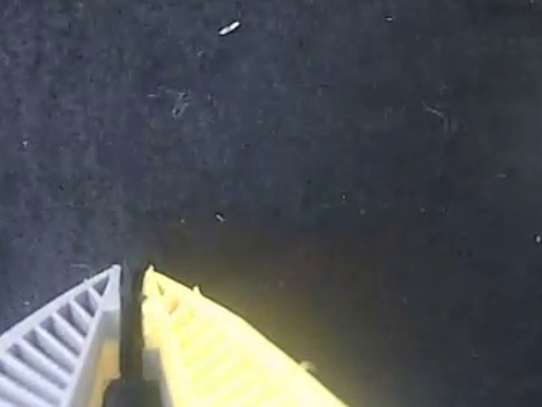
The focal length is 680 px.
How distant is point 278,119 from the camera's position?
0.142 m

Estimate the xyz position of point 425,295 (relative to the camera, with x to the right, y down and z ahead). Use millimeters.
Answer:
(31, 18, 145)

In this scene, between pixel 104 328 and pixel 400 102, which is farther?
pixel 400 102

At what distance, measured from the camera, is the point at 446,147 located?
147mm

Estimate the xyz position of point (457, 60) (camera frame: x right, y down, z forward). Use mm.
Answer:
(39, -30, 147)

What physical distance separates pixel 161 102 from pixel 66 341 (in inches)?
2.16

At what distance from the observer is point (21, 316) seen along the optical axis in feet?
0.439

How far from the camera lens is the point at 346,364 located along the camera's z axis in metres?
0.142

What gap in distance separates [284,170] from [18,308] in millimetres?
61

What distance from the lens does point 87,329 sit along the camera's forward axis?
0.109 meters

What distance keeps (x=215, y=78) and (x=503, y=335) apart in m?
0.079

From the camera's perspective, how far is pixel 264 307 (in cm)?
14.1

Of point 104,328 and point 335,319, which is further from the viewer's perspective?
point 335,319

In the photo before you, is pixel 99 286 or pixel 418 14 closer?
pixel 99 286

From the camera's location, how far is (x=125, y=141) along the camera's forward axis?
138mm

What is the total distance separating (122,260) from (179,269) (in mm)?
12

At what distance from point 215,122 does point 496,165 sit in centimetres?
5.9

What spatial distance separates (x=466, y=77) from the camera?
0.147 m

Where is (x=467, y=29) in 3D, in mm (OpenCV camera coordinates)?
(41, -36, 146)

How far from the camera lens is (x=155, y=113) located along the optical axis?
139 mm

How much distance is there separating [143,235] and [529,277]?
3.11 inches
